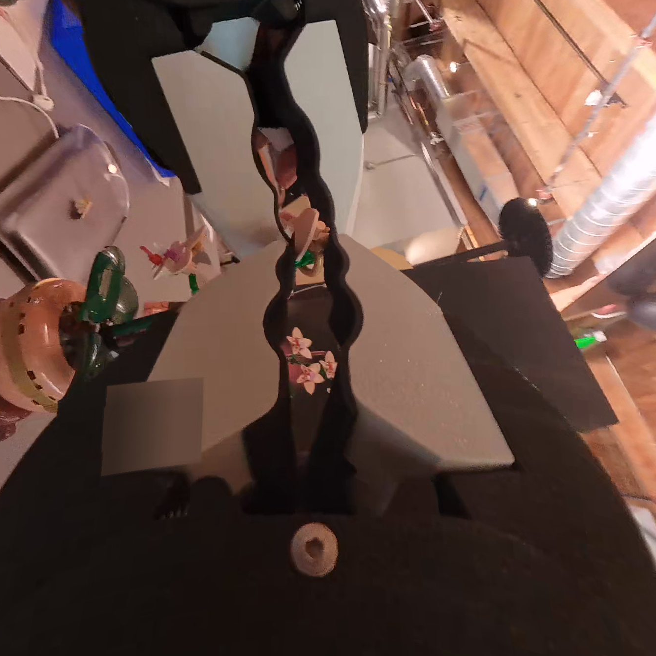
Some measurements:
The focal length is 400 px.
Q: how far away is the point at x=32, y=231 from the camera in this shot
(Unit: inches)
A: It's about 11.9 inches away.
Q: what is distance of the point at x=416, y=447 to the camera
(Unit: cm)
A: Approximately 6.9 centimetres.
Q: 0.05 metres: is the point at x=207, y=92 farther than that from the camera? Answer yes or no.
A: Yes
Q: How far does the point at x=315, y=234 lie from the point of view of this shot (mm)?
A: The point at x=315, y=234 sits about 148 millimetres away.
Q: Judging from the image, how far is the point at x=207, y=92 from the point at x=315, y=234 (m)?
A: roughly 0.060 metres
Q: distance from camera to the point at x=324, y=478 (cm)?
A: Approximately 43.1 centimetres.
